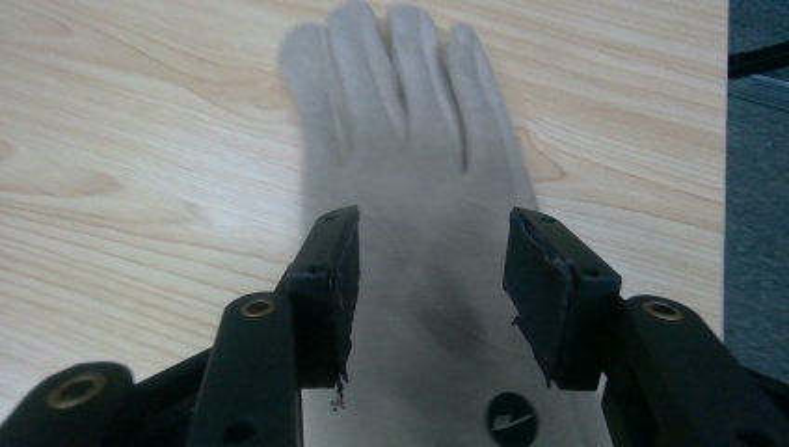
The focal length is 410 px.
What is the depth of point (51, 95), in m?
0.172
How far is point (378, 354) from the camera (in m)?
0.124
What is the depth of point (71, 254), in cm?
14.5
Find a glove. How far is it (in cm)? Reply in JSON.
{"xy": [412, 151], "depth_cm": 14.6}
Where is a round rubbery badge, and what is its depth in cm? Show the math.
Location: (510, 410)
Endpoints: (488, 419), (536, 419)
Apparent size = 536 - 488 = 48 px
Physical size ≈ 1.4 cm
Depth = focal length · physical size / apparent size = 410 · 1.4 / 48 = 12.0 cm
